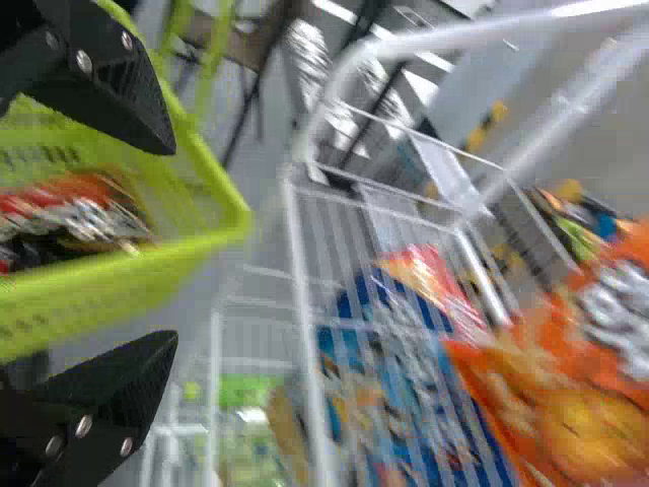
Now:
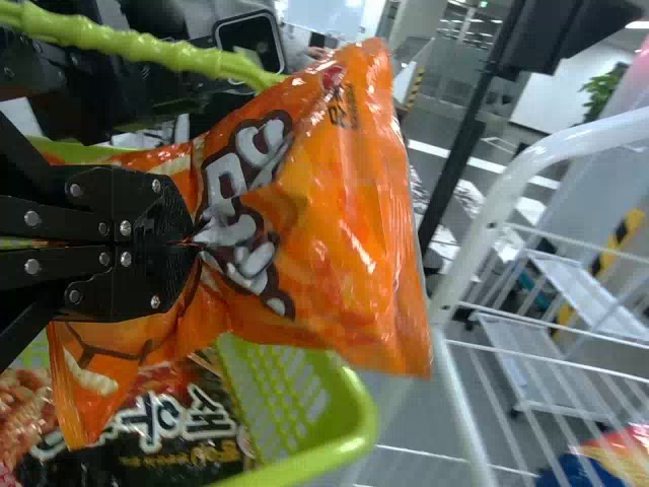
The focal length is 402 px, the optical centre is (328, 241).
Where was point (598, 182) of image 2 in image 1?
[478, 71]
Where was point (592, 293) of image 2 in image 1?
[451, 170]
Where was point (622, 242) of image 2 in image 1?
[484, 130]
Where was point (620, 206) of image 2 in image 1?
[489, 96]
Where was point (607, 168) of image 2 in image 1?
[487, 59]
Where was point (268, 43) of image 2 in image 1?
out of view
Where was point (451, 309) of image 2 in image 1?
[298, 165]
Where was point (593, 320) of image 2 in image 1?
[447, 193]
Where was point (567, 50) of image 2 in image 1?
out of view
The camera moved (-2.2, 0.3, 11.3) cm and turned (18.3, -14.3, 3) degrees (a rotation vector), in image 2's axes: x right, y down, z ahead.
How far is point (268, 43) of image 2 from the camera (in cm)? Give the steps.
Same point in image 1: out of view, so can't triangulate
Estimated depth ~ 28.6 cm
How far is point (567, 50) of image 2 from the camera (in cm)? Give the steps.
Same point in image 1: out of view, so can't triangulate
Estimated depth ~ 152.6 cm
